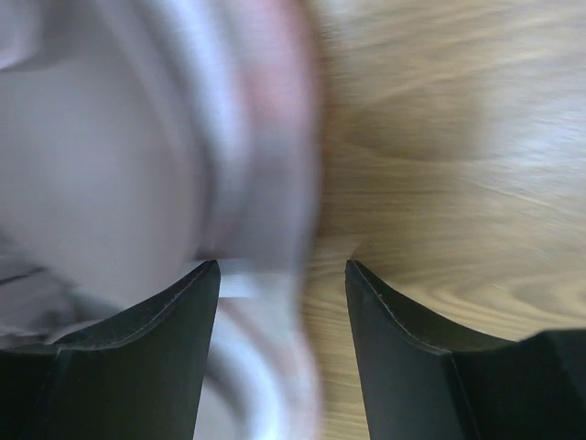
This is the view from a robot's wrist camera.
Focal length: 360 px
Who's farther from the camera here, the point at (x=478, y=94) or the point at (x=76, y=312)? Answer in JSON.
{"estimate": "point at (x=76, y=312)"}
What distance is the point at (x=489, y=109) from the camera at, in millimeters? Answer in JSON.
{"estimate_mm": 105}
Need depth of the point at (x=130, y=302) from the camera. (in millimeters) Answer in JSON.
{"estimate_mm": 188}
